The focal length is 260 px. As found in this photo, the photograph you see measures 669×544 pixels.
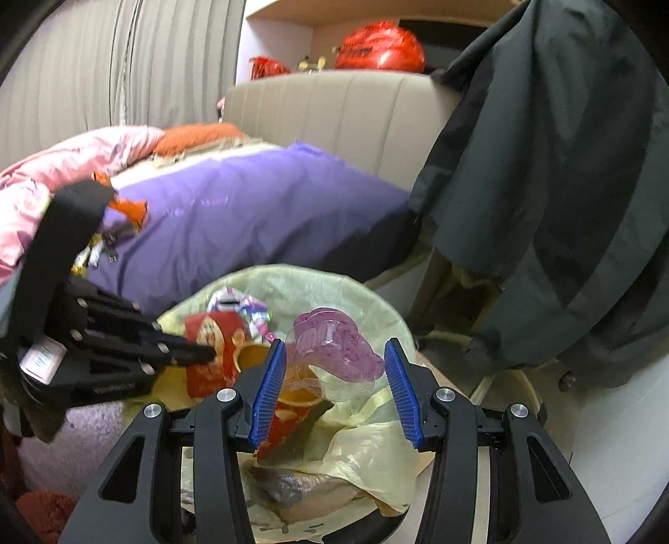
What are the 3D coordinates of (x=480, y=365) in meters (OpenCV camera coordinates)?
(0.259, 0.152, 0.391)

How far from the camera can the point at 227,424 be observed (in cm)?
6.3

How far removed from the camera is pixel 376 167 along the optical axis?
2.263ft

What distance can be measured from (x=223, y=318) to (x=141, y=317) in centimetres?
6.9

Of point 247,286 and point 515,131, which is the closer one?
point 247,286

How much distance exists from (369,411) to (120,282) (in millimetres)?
325

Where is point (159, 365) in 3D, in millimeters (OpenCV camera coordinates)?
(-109, 53, 128)

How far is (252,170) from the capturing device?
0.616m

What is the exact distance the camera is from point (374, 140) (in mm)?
663

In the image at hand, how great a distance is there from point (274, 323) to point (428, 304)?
0.923 metres

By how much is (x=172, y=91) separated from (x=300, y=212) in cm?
218.8

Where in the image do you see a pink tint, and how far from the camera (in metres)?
[334, 347], 0.112 metres

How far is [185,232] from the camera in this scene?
350mm

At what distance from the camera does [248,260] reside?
32.2 cm

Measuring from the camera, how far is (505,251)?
373 mm

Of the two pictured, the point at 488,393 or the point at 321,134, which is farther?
the point at 321,134

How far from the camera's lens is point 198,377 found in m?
0.175

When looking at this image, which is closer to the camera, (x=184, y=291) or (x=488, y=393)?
(x=184, y=291)
